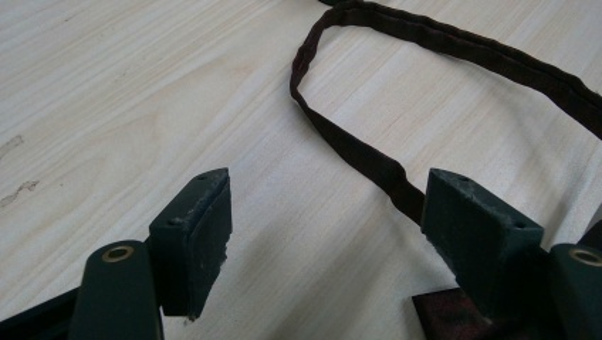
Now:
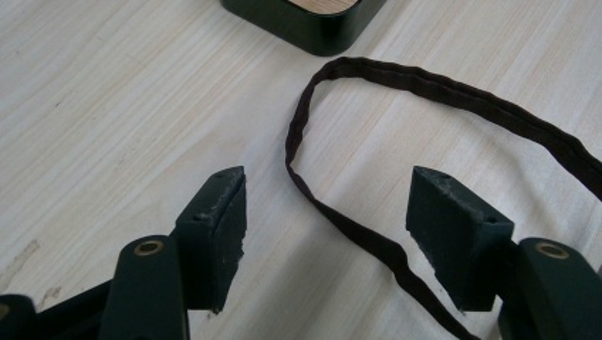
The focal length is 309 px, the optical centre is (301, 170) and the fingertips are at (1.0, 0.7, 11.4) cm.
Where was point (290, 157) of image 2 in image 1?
[296, 83]
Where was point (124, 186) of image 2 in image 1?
[122, 95]
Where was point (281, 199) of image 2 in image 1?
[283, 120]
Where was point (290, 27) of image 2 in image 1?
out of view
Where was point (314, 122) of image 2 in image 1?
[321, 58]
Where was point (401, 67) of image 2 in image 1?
[409, 15]
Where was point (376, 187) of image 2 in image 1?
[378, 120]
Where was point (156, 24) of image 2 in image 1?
out of view
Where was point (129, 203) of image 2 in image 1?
[125, 111]
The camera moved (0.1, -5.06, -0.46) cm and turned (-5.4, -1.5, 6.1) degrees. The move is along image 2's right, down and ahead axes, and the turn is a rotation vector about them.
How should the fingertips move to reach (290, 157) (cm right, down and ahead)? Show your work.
Same point in image 1: (296, 83)
Lens distortion: small
With the camera's turn undone = (296, 83) rotated by (5.4, 1.5, -6.1) degrees = (293, 51)
Shift in y = 51 - 157 = -106 px
Pixels from centre = 51 - 170 = -119 px
Depth = (focal length * move down - pixels from centre * move ahead) / shift = (309 * (-5.06) - (-119) * (-0.46)) / (-106) = (-1563.54 - 54.74) / (-106) = -1618.28 / (-106) = 15.3 cm
Right of the camera = (x - centre x) * depth / focal length = (290 - 301) * 15.3 / 309 = -0.5 cm
Down from the camera = (y - centre y) * depth / focal length = (157 - 170) * 15.3 / 309 = -0.6 cm
From the fingertips = (right, down, depth) - fingertips = (-0.5, -0.6, 15.3) - (1.0, 0.7, 11.4) = (-1.5, -1.3, 3.9) cm
Between the fingers? no
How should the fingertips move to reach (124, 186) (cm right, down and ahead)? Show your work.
Same point in image 1: (122, 95)
Lens distortion: small
With the camera's turn undone = (122, 95) rotated by (5.4, 1.5, -6.1) degrees = (120, 84)
Shift in y = 84 - 186 = -102 px
Pixels from centre = 84 - 170 = -86 px
Depth = (focal length * move down - pixels from centre * move ahead) / shift = (309 * (-5.06) - (-86) * (-0.46)) / (-102) = (-1563.54 - 39.56) / (-102) = -1603.1 / (-102) = 15.7 cm
Right of the camera = (x - centre x) * depth / focal length = (124 - 301) * 15.7 / 309 = -9.0 cm
Down from the camera = (y - centre y) * depth / focal length = (186 - 170) * 15.7 / 309 = 0.8 cm
From the fingertips = (right, down, depth) - fingertips = (-9.0, 0.8, 15.7) - (1.0, 0.7, 11.4) = (-10.0, 0.1, 4.3) cm
Between the fingers? no
